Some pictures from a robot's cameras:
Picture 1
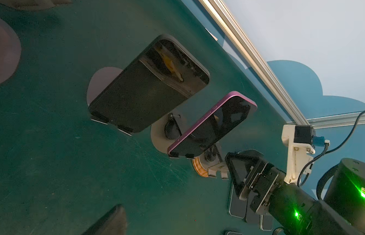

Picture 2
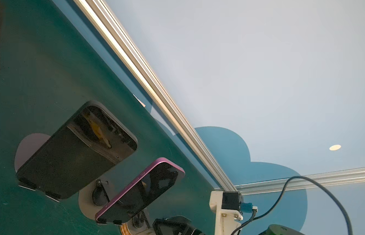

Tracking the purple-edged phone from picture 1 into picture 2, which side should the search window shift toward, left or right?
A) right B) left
B
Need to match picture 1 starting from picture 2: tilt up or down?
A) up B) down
B
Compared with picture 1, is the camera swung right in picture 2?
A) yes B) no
A
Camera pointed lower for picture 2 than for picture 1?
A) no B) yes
A
